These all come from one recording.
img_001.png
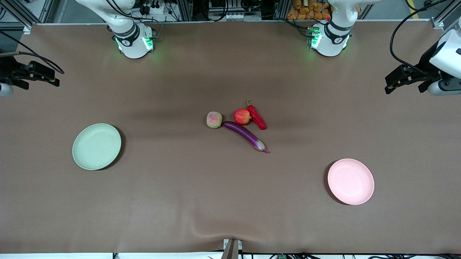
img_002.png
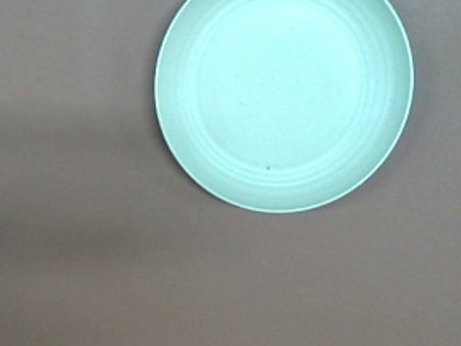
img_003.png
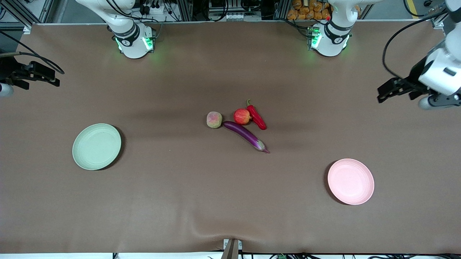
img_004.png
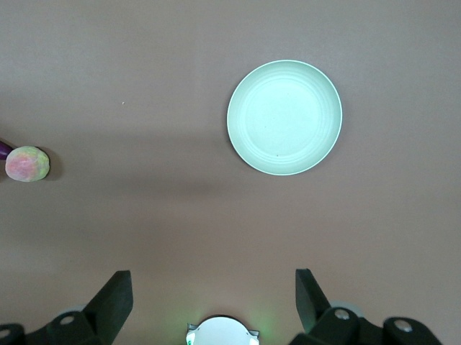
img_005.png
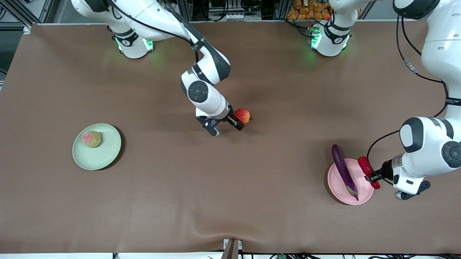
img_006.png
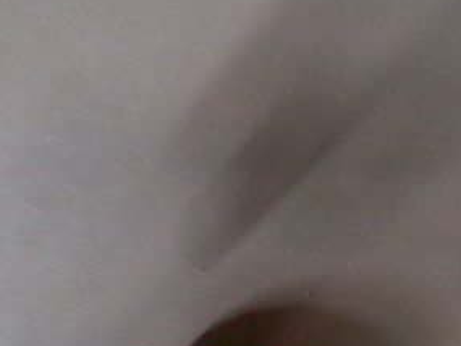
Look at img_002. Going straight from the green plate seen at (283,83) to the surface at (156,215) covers 17 centimetres.
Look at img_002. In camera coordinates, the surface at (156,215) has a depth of 61 centimetres.
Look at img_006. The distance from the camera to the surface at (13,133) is 20 centimetres.
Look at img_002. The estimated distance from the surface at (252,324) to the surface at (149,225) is 15 centimetres.
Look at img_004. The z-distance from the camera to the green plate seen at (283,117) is 57 centimetres.
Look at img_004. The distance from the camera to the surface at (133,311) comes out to 73 centimetres.
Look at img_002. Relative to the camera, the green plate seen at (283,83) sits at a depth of 58 centimetres.
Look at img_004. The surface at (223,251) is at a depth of 66 centimetres.
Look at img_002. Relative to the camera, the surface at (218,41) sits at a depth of 57 centimetres.
